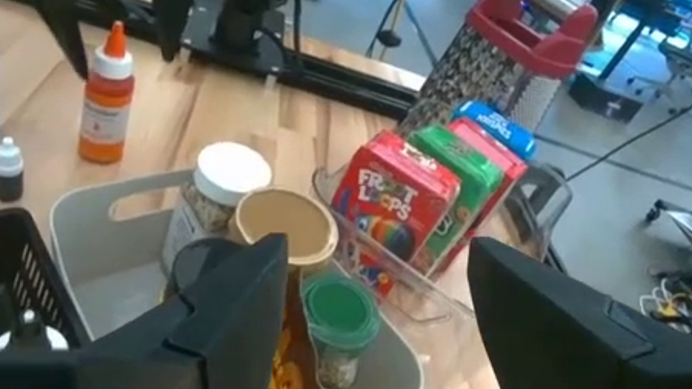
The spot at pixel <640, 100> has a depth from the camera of 405 cm.
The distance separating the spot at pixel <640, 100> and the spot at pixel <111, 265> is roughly 460 cm.
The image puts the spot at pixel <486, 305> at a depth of 10 cm.
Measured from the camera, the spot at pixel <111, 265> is 33 cm away.
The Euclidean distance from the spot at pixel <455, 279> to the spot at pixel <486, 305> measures 39 cm.
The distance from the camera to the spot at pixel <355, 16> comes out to 335 cm.
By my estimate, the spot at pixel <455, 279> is 48 cm from the camera.
